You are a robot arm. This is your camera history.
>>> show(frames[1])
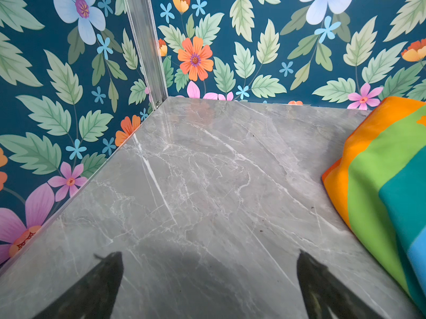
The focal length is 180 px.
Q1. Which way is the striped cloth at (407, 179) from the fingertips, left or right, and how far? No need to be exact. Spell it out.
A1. eighteen centimetres right

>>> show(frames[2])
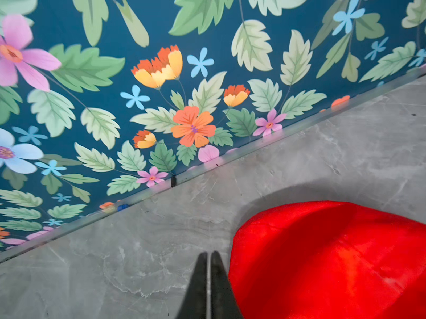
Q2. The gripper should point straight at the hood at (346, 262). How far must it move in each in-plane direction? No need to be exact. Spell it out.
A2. eleven centimetres right; five centimetres down

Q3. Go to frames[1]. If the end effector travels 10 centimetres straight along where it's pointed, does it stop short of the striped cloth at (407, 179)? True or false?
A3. false

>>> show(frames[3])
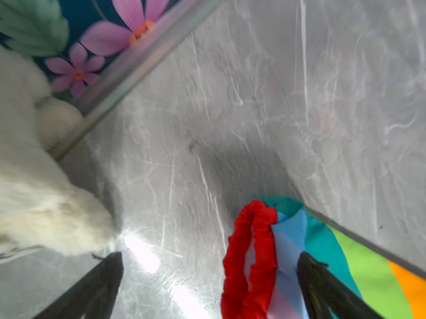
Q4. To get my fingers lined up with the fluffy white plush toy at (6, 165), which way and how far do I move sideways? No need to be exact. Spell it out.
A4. twelve centimetres left

